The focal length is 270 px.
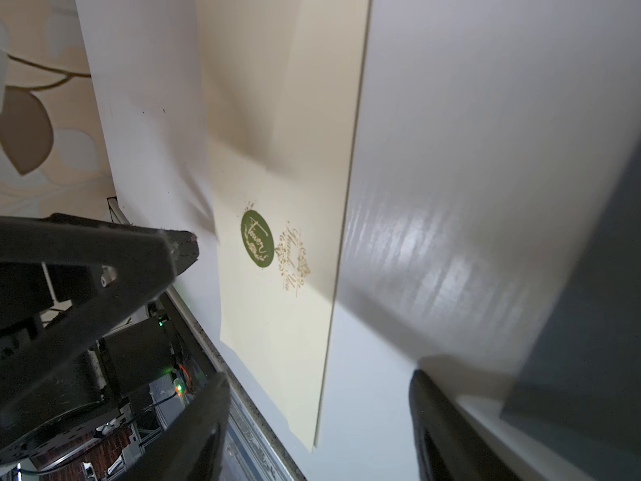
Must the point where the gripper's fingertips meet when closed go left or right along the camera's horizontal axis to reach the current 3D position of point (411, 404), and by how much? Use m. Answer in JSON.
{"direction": "right", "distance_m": 0.033}

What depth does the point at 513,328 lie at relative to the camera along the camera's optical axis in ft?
0.239

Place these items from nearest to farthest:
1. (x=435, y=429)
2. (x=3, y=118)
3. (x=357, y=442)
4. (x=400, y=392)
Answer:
1. (x=435, y=429)
2. (x=400, y=392)
3. (x=357, y=442)
4. (x=3, y=118)

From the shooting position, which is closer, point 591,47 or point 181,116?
point 591,47

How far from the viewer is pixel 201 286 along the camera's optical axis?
0.780 feet

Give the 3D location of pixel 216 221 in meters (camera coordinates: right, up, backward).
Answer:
(-0.071, 0.012, -0.183)

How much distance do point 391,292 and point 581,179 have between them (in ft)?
0.189

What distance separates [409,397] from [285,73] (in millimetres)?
123

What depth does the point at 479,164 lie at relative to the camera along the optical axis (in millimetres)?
68

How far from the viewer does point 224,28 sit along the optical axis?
4.87 inches

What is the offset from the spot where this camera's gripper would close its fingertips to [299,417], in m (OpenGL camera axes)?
(-0.012, -0.052, -0.071)

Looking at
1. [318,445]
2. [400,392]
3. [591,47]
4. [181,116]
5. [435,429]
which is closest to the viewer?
[591,47]

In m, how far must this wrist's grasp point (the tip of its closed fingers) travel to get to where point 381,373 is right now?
0.029

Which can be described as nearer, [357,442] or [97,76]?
[357,442]

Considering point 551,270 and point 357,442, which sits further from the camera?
point 357,442

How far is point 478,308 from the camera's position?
0.078 meters

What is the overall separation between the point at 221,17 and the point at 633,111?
14.8 centimetres

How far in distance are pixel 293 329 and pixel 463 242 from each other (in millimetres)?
100

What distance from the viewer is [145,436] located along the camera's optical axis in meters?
0.306

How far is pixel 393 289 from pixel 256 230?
0.278 feet

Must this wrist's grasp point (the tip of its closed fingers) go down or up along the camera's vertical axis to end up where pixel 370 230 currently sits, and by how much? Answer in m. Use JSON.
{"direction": "up", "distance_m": 0.053}

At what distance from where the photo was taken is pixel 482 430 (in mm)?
86

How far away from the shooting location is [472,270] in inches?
3.00

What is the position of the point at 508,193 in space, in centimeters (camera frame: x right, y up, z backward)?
(4.5, 1.1, -6.6)

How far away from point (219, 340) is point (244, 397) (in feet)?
0.162

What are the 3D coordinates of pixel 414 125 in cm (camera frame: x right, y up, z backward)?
(2.7, 3.0, -7.6)

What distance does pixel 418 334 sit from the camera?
9.4 cm
